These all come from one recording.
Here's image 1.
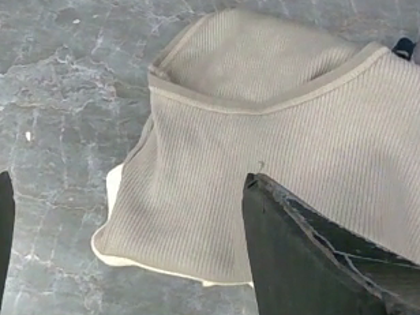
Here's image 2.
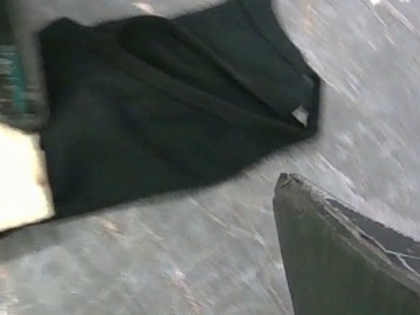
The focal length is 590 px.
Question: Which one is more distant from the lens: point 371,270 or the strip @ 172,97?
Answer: strip @ 172,97

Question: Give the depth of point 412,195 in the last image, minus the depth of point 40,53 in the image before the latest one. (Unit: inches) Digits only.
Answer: -1.8

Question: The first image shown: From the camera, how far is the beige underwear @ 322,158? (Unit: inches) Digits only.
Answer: 10.7

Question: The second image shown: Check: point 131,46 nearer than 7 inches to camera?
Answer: no

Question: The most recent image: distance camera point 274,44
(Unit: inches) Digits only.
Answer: 11.3

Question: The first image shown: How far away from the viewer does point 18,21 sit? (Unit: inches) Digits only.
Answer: 13.5

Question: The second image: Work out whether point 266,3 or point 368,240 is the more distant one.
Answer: point 266,3

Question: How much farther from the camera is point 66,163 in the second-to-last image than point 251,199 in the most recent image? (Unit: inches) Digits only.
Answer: 2.3

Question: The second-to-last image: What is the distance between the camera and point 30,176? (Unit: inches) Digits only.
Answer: 12.9

